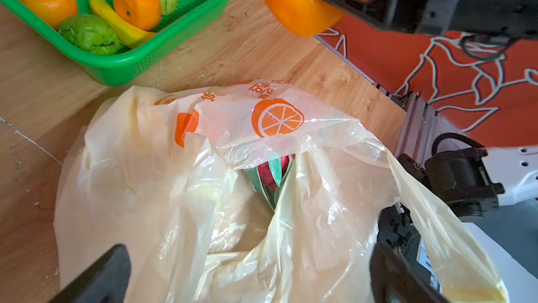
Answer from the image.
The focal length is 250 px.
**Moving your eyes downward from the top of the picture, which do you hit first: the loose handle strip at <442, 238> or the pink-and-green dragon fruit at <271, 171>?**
The pink-and-green dragon fruit

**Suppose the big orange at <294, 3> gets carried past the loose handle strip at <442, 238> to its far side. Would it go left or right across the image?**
Right

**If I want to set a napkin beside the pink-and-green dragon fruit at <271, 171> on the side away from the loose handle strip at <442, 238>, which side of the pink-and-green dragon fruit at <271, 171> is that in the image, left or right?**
Left

